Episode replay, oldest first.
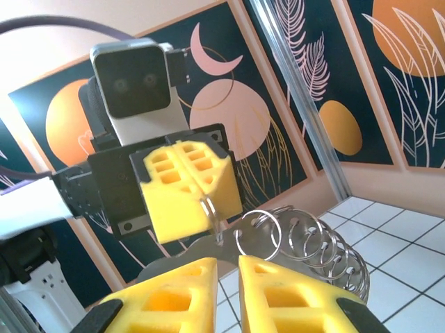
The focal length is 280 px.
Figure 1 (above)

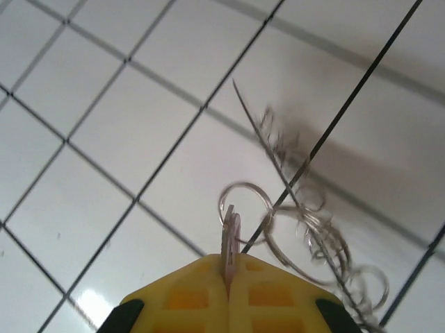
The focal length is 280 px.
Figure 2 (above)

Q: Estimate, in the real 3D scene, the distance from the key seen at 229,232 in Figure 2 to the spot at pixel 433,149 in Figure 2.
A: Straight line: 189 mm.
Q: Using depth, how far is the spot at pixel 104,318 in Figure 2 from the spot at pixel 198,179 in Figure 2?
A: approx 136 mm
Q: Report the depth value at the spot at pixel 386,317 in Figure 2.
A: Looks like 180 mm.
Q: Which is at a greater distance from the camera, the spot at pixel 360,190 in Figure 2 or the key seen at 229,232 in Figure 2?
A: It would be the spot at pixel 360,190 in Figure 2.
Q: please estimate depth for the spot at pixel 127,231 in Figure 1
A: I'd say 195 mm.
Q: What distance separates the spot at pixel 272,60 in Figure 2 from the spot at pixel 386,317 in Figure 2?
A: Just about 212 mm.
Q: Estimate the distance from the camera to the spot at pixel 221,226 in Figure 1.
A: Depth: 130 mm.
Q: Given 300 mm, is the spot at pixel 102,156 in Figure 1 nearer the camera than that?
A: yes
